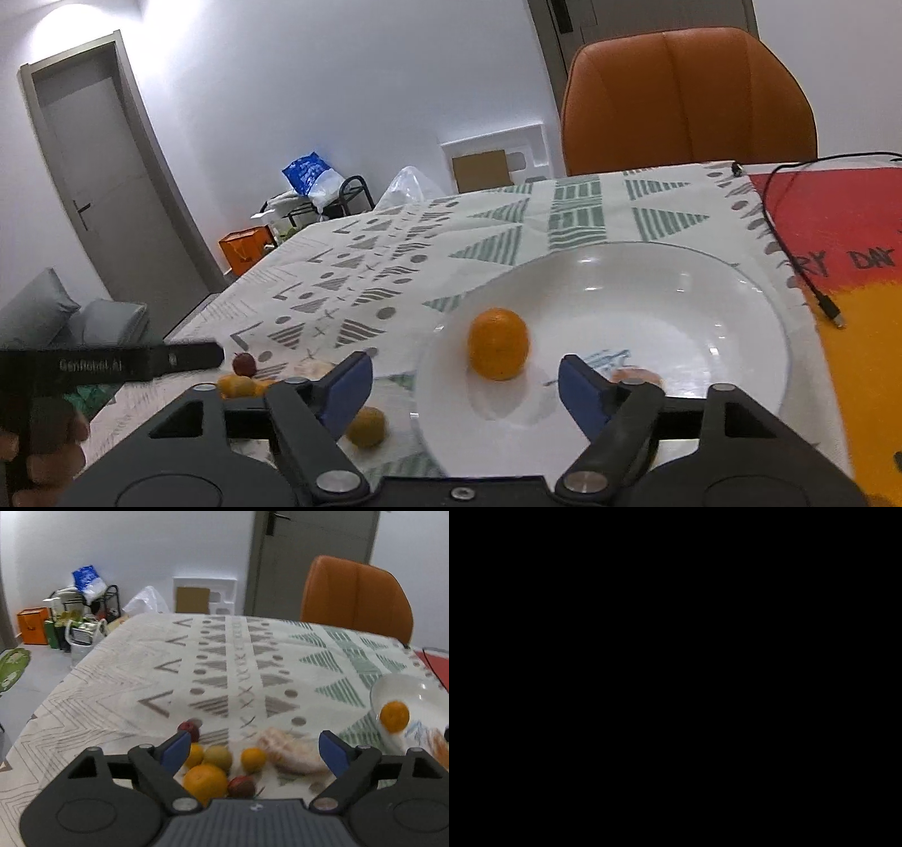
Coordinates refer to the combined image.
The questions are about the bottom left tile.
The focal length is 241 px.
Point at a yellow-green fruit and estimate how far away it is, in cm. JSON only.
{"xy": [219, 757], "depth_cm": 21.4}
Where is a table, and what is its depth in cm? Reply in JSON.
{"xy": [128, 668], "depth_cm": 33.7}
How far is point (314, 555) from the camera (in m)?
1.516
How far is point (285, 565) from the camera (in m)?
1.562
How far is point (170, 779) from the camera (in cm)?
7.2
